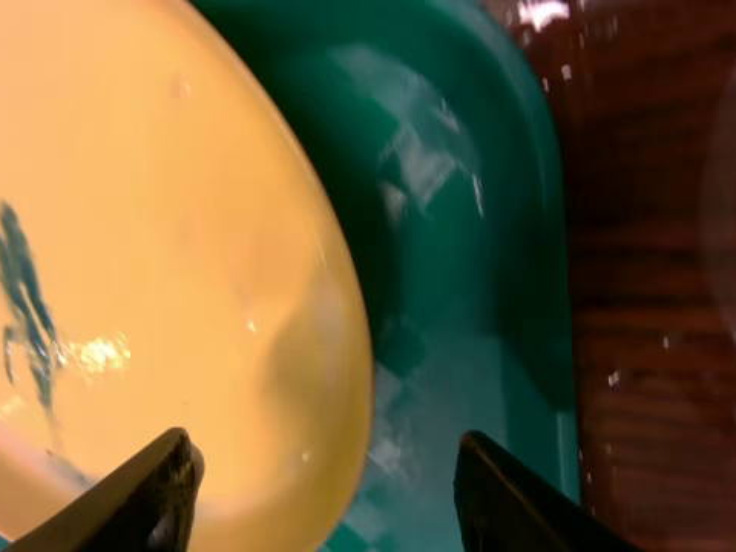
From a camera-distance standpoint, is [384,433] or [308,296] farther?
[384,433]

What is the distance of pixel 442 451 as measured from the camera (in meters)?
0.130

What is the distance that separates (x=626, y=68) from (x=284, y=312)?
0.085 m

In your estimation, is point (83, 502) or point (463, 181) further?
point (463, 181)

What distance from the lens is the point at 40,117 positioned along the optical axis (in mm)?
112

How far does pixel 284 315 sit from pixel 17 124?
0.267ft

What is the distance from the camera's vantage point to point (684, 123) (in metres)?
0.099

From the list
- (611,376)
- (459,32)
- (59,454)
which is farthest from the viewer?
(59,454)

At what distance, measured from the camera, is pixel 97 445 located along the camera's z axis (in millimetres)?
154

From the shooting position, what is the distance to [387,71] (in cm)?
10.1

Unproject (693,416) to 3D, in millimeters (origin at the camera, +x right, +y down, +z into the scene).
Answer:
(71, 31, 115)

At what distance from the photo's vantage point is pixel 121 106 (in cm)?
10.5

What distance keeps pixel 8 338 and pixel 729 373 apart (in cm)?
19.1

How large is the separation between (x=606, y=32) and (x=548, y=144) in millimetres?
22

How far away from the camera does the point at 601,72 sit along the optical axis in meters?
0.099

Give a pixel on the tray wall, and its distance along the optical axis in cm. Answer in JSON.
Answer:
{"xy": [509, 230], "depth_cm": 10.9}

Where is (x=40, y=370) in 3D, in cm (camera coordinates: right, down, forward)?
(-10.3, 3.0, 14.7)

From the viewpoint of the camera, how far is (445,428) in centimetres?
12.7
